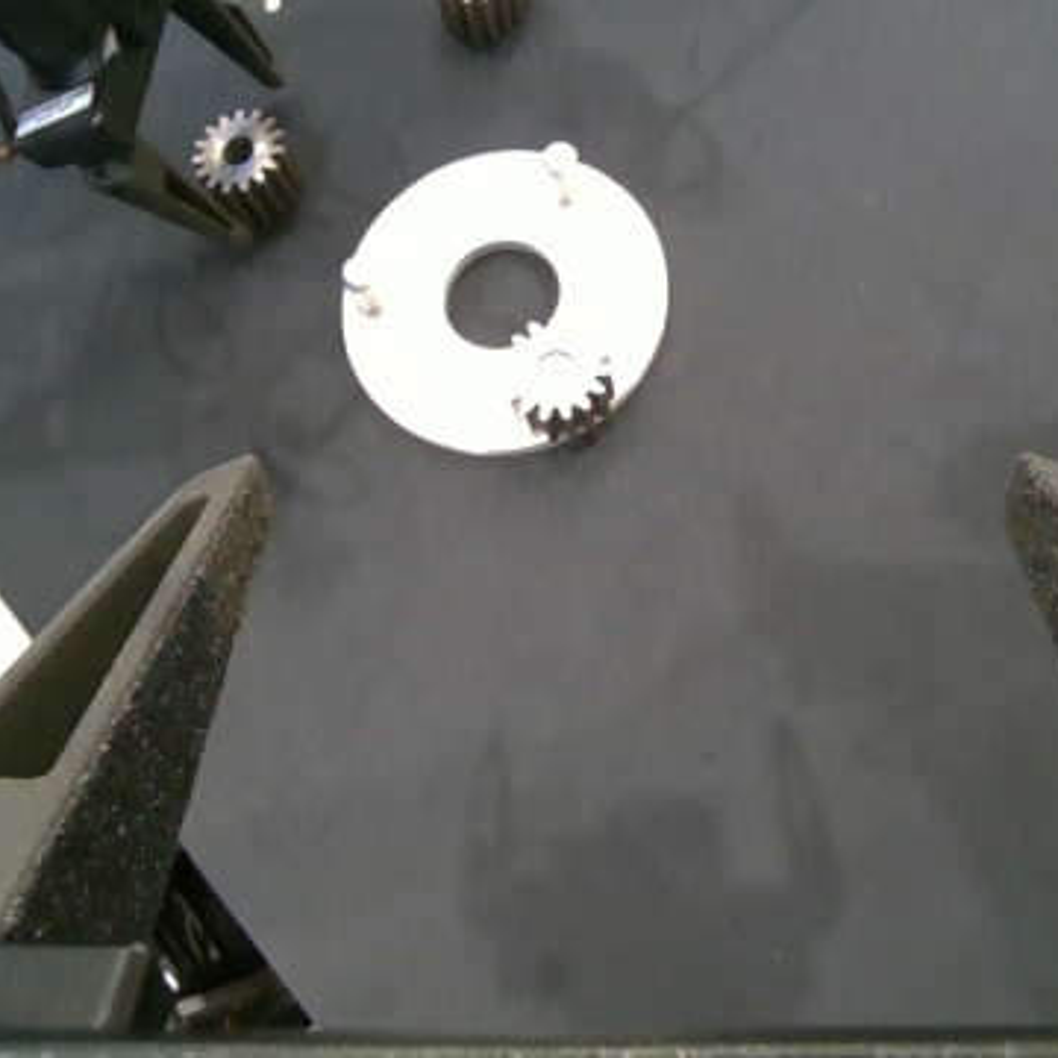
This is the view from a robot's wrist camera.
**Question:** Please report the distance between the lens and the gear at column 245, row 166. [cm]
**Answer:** 40.6 centimeters

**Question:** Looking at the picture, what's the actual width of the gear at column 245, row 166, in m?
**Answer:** 0.048 meters

